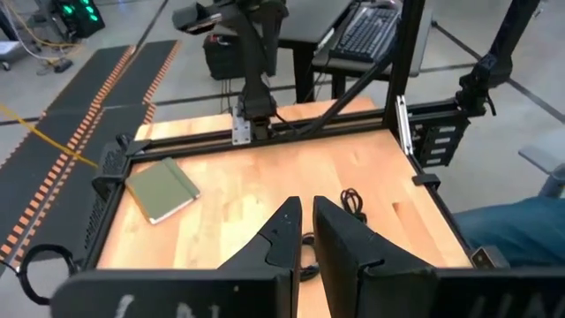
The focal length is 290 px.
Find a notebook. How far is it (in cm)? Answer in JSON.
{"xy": [161, 188], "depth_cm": 70.3}
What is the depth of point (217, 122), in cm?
88.6
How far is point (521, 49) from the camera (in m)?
2.838
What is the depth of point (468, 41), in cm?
299.1
